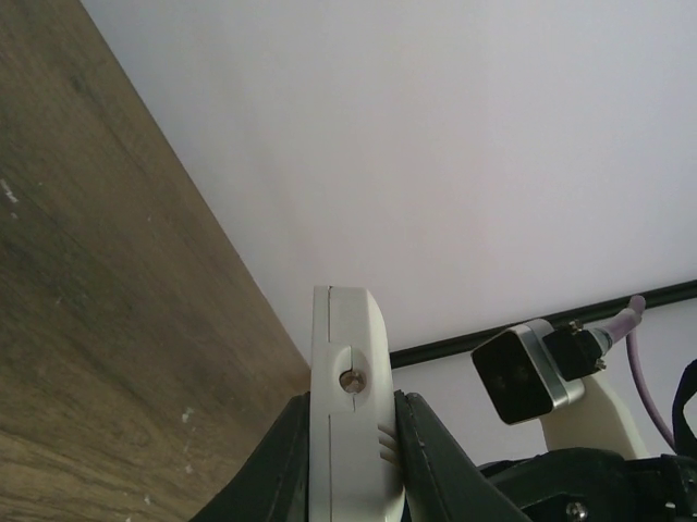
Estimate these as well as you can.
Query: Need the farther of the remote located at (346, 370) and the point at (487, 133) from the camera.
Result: Looks like the point at (487, 133).
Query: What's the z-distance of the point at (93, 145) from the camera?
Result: 36 centimeters.
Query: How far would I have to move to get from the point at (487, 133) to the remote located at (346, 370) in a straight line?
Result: Somewhere around 59 centimeters.
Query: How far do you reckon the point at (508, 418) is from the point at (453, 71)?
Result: Close to 46 centimeters.
